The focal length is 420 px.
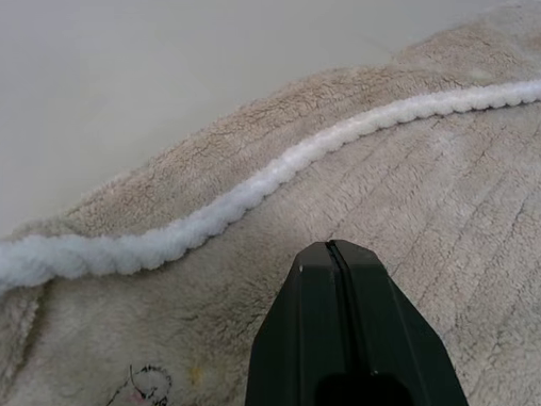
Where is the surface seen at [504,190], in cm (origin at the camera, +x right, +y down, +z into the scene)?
(7.9, -0.4, 13.9)

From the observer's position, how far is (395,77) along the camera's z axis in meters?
0.166

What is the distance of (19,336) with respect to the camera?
3.66 inches

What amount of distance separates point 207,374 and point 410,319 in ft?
0.175

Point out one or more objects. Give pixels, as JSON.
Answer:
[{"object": "white twisted cord", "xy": [264, 180]}]

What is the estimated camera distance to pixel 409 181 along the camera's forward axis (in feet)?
0.457

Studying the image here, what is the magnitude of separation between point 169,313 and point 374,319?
0.194 ft

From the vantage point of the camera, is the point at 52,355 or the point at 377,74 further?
the point at 377,74

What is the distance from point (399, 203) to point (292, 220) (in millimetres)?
35

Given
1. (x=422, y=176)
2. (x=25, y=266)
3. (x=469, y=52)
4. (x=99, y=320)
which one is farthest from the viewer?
(x=469, y=52)

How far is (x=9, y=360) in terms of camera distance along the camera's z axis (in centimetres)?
9.1

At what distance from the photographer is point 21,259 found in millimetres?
79

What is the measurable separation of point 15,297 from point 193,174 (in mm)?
57

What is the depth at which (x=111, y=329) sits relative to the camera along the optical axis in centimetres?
10.3

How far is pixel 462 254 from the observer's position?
0.121 meters

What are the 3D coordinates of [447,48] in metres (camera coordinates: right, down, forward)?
(0.084, -0.073, 0.197)

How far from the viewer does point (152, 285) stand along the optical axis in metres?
0.110

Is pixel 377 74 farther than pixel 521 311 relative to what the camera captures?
Yes
